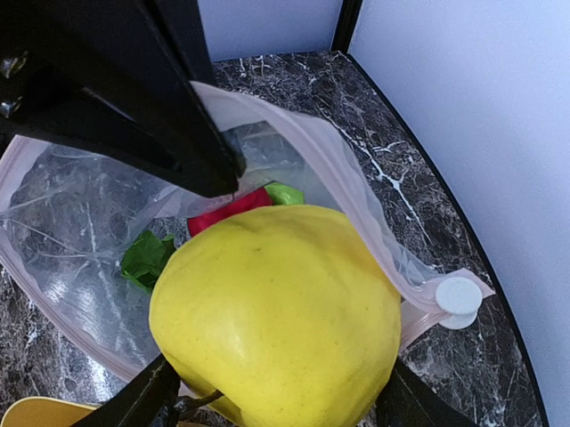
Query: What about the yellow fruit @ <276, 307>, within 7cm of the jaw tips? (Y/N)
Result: Y
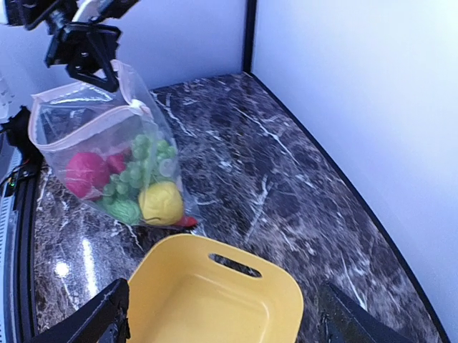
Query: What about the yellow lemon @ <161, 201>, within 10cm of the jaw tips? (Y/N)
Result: N
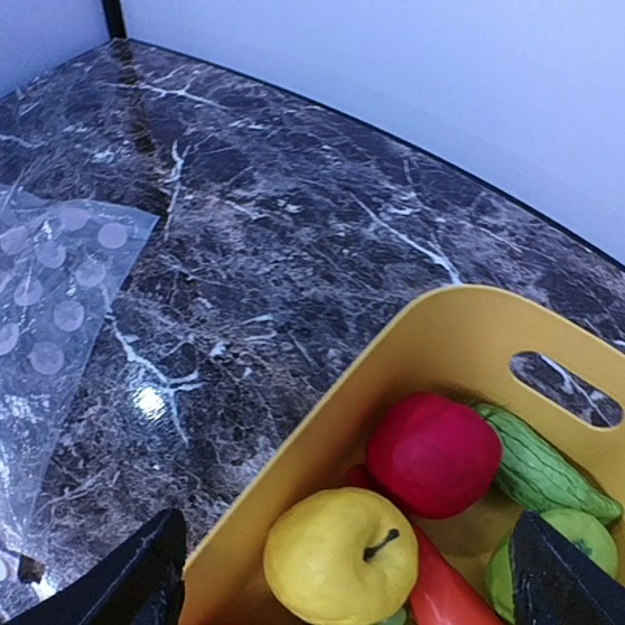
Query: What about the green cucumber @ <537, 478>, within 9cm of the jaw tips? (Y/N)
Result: N
